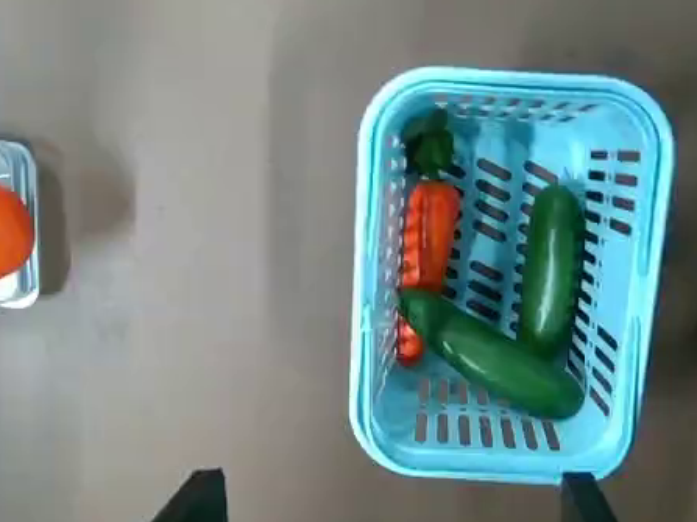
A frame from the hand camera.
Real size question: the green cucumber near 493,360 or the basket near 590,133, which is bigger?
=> the basket
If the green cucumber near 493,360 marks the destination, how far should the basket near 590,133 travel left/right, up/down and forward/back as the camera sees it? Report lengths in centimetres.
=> 8.2 cm left; 18.5 cm down; 1.9 cm back
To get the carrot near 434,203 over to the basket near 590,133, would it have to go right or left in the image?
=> right
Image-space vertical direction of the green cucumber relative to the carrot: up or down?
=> down
